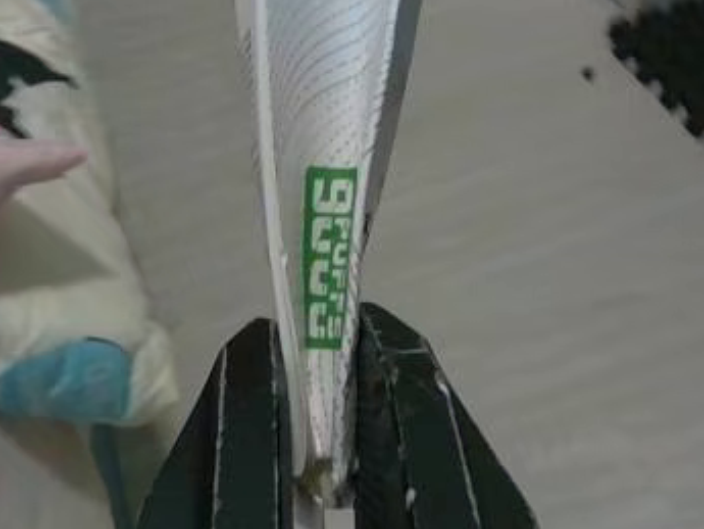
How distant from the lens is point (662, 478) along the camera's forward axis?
0.89 metres

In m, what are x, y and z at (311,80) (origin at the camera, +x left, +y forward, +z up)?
(0.005, 0.100, 0.022)

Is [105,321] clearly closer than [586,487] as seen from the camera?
Yes

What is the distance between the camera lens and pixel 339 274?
0.315ft

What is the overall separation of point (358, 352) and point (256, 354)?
0.01 m

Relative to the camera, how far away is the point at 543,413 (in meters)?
0.91

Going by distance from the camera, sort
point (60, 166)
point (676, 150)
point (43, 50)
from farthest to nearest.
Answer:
point (676, 150) > point (43, 50) > point (60, 166)

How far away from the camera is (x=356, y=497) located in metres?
0.09

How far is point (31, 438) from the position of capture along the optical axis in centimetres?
49.4

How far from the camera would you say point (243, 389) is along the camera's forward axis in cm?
8.6

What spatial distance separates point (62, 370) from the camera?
1.553ft

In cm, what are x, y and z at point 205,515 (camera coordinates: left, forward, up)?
(1.3, 7.3, -2.2)

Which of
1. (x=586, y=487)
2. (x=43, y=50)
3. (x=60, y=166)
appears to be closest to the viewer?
(x=60, y=166)

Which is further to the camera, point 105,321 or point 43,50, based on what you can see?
point 43,50

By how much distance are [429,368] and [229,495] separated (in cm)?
2.6

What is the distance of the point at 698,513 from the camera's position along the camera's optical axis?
2.871 feet

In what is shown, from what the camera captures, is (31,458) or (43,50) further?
(43,50)

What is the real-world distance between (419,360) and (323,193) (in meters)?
0.02

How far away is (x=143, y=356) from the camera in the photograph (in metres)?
0.51

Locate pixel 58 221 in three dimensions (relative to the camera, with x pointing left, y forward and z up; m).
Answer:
(0.181, 0.499, 0.026)

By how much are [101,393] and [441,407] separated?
0.44 metres

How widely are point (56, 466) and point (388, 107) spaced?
47.4cm
